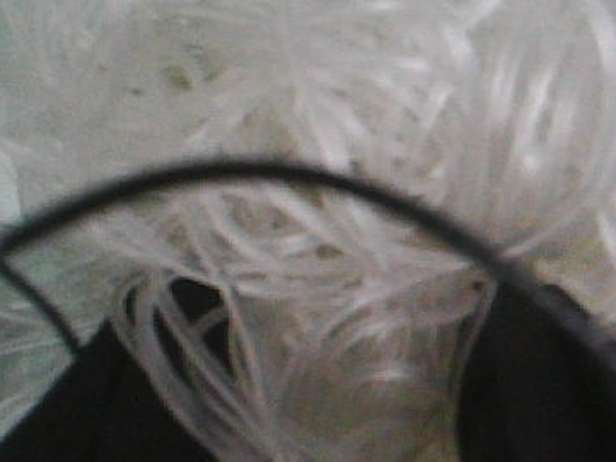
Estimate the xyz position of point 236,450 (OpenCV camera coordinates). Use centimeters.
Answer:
(-0.8, 2.5, 9.9)

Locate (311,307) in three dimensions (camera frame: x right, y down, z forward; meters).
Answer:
(0.000, 0.009, 0.103)

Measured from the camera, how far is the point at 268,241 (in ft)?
0.344

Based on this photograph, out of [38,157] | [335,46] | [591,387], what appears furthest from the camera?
[38,157]

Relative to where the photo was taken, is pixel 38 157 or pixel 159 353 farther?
pixel 38 157

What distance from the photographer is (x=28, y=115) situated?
132 mm

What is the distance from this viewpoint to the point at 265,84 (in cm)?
11.3

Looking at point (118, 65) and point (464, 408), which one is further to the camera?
point (118, 65)

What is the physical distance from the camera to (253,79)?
0.376 ft

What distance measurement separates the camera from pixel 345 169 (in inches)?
4.20

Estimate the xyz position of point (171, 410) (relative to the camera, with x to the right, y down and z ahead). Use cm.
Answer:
(-1.4, 1.9, 9.2)

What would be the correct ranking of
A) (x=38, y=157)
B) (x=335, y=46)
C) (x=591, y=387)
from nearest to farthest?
1. (x=591, y=387)
2. (x=335, y=46)
3. (x=38, y=157)

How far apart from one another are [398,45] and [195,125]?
0.031m

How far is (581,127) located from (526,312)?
0.99 inches

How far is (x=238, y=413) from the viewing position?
0.099 meters

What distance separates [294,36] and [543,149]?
37 mm

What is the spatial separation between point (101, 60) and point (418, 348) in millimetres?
65

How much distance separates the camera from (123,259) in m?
0.113

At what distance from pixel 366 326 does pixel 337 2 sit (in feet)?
0.144

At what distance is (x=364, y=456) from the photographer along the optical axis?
0.104 metres

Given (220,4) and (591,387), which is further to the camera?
(220,4)

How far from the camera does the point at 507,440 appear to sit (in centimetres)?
8.6

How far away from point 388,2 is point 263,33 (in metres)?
0.018
